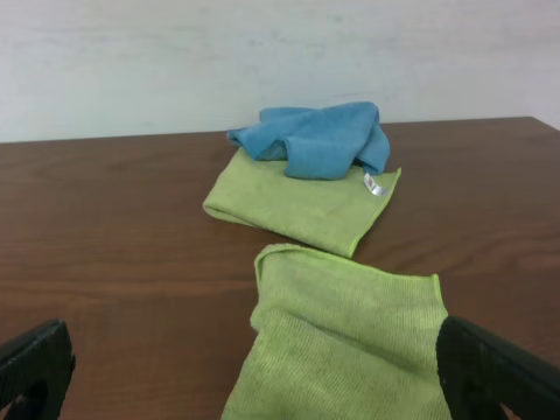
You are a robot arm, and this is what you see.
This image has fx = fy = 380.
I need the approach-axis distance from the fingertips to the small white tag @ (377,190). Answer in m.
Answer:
0.339 meters
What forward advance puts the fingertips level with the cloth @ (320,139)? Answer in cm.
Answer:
38.1 centimeters
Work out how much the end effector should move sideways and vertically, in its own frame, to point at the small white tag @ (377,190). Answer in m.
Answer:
0.148 meters to the right / 0.093 meters down
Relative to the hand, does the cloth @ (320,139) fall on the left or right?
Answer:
Right
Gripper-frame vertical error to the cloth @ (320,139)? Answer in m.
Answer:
0.043 meters down
